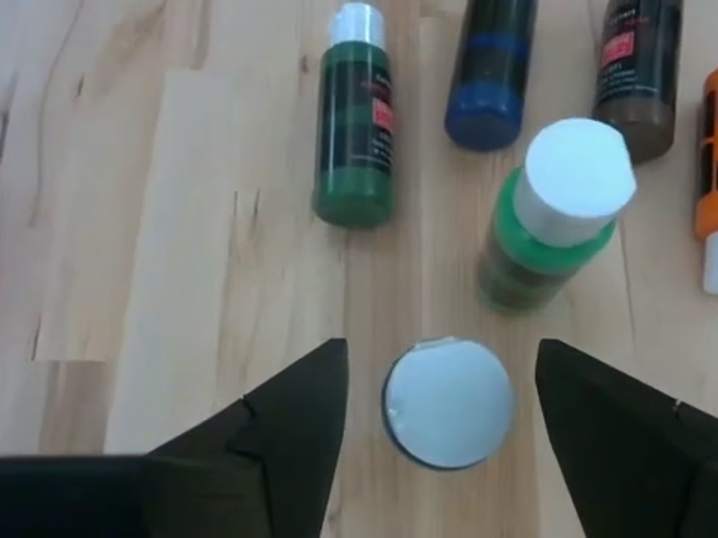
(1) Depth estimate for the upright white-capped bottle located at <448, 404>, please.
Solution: Approx. 10.0 cm.
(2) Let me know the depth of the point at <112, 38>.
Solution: Approx. 27.4 cm.
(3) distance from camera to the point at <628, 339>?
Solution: Approx. 19.0 cm.
